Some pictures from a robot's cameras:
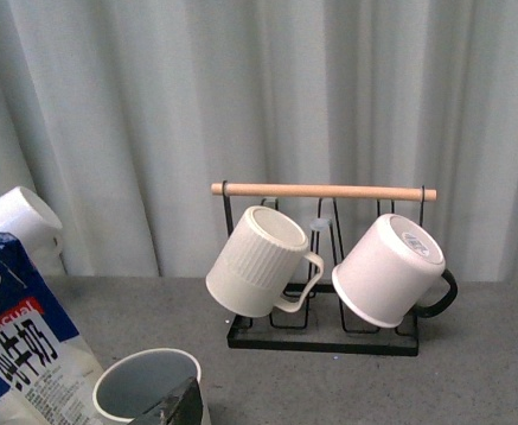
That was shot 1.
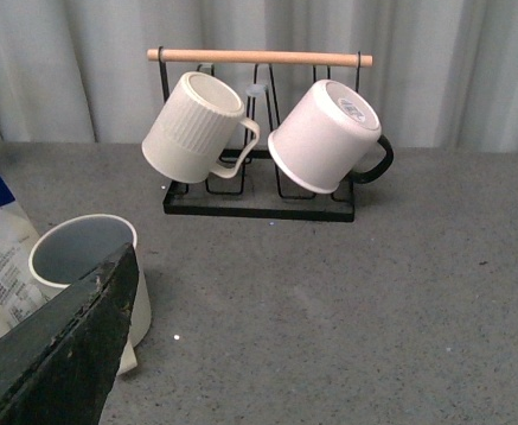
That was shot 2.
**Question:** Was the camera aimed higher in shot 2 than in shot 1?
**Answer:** no

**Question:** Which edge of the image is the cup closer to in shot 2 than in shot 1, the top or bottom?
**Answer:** top

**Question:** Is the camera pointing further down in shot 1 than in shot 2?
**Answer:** no

